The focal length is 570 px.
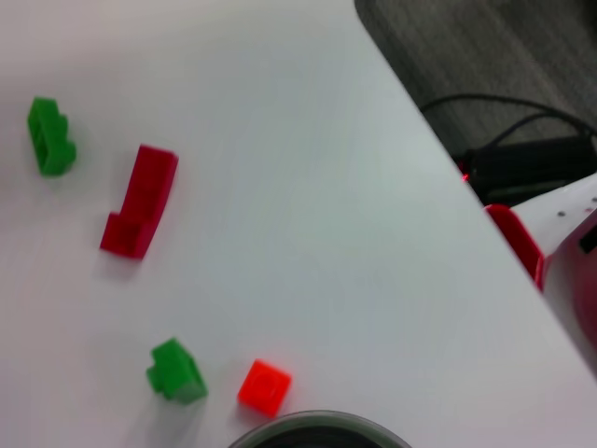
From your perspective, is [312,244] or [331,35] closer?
[312,244]

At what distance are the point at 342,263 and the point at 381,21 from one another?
123.2cm

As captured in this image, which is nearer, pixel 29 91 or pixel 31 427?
pixel 31 427

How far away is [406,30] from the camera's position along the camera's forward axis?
1334 millimetres

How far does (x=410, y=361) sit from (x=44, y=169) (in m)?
0.170

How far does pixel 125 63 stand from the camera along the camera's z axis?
27.5 centimetres

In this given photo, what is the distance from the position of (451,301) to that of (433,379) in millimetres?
32

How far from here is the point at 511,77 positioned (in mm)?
1276

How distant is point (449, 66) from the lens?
4.232 feet

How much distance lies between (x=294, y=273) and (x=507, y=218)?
0.563 m

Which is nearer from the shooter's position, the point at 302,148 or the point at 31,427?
the point at 31,427

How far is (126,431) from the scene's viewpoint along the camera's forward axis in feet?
0.677

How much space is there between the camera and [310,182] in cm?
24.8

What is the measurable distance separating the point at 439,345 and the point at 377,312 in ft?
0.087

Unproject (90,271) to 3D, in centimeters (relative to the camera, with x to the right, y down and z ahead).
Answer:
(-8.2, 1.8, 23.1)

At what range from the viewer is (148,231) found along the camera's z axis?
0.232 meters

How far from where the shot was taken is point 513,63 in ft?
4.240

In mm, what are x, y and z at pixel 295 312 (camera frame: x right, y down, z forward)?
(1, 34, 224)

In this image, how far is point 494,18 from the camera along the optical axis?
4.421 feet

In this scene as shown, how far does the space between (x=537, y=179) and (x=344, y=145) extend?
0.922m

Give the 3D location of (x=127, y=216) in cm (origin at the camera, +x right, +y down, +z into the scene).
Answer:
(-6.6, -0.4, 22.9)
